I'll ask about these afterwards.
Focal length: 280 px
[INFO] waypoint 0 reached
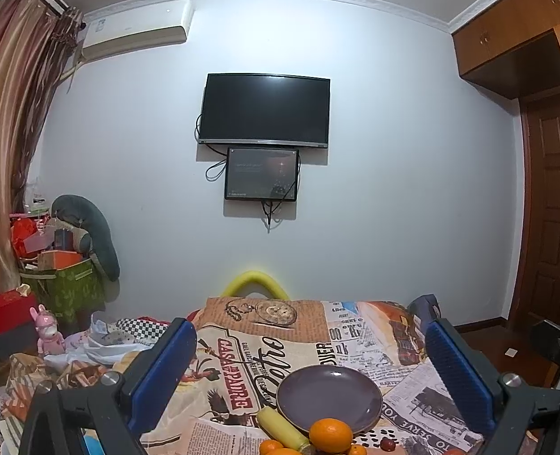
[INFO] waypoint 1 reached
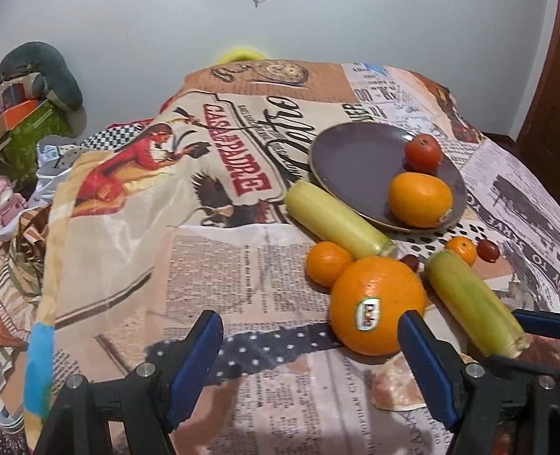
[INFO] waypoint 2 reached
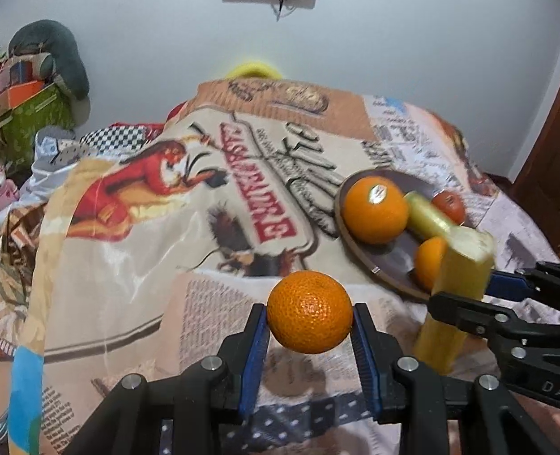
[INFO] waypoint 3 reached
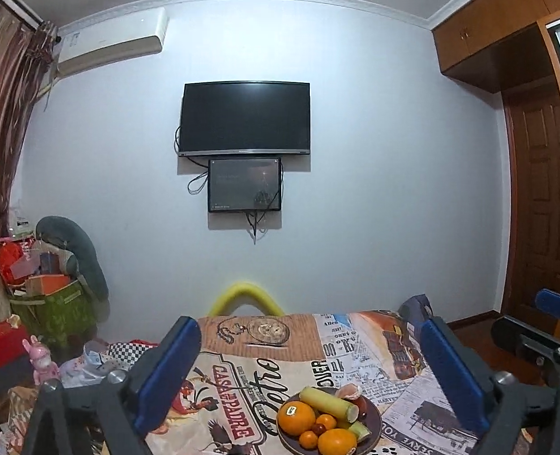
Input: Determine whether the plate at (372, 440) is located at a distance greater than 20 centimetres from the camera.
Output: Yes
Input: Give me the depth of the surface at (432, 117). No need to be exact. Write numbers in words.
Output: One hundred sixty centimetres
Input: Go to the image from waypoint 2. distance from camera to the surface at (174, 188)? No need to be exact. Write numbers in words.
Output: Twenty-eight centimetres
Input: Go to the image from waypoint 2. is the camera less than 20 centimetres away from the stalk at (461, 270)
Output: Yes
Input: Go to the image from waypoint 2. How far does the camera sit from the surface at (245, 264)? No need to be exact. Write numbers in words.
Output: Twenty-three centimetres
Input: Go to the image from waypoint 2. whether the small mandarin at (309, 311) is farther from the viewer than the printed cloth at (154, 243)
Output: No
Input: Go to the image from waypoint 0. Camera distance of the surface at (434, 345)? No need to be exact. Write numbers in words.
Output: Nine centimetres
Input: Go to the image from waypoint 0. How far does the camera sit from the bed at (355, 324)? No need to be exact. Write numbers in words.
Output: Seventy-four centimetres
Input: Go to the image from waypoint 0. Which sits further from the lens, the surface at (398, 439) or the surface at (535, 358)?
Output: The surface at (535, 358)
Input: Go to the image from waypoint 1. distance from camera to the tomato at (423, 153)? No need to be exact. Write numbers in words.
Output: Twenty-eight centimetres
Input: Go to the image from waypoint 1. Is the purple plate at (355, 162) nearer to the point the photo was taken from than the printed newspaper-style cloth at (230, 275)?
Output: No
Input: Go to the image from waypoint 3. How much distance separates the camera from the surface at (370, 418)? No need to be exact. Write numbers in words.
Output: Forty centimetres
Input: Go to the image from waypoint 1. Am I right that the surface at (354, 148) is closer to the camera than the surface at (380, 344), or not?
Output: No
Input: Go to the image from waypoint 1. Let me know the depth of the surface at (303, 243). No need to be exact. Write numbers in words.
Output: Twenty-four centimetres
